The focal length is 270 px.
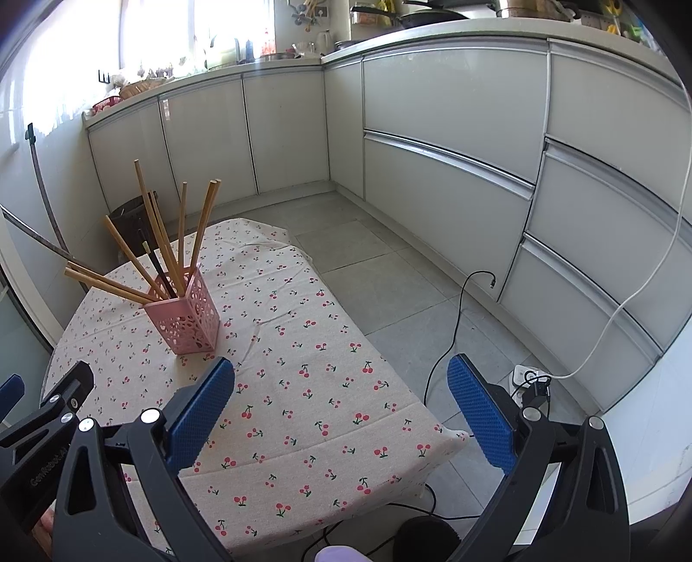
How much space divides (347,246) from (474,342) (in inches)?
23.04

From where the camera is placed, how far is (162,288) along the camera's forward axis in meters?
0.315

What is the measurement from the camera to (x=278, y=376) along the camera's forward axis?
30.6 centimetres

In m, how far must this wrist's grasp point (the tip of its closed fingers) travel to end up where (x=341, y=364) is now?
0.198

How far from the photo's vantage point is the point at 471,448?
0.428m

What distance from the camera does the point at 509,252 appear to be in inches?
21.23

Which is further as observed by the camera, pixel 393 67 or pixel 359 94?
pixel 359 94

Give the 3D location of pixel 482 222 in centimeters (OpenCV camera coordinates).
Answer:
(35.5, -15.9, 59.2)

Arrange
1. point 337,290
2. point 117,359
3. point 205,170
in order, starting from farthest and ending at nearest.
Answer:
point 205,170
point 337,290
point 117,359

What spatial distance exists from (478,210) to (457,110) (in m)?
0.264

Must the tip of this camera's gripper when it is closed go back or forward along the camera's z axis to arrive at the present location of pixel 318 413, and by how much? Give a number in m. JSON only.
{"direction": "forward", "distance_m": 0.138}

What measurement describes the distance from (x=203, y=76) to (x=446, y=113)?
103.9 centimetres

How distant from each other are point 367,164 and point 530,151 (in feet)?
2.350

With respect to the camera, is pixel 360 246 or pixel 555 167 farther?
pixel 360 246

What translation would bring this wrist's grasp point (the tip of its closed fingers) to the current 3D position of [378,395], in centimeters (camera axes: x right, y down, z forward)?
(4.0, 8.7, 15.1)

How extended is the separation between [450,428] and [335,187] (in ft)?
4.384

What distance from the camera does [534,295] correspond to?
1.638ft

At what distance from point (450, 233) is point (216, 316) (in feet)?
2.127

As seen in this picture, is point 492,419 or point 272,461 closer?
point 492,419

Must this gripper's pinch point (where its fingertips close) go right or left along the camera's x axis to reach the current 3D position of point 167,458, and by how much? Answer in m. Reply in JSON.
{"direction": "left", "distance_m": 0.050}

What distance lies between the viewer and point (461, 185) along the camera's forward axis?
612 mm

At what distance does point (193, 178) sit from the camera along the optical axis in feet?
3.516

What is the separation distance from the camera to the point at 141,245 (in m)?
0.879

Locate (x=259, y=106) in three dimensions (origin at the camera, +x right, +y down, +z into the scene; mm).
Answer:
(-388, -848, 1005)

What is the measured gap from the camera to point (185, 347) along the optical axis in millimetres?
321

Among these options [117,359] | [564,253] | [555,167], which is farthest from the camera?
[564,253]

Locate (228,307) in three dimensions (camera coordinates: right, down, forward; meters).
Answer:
(-0.183, 0.035, 0.402)
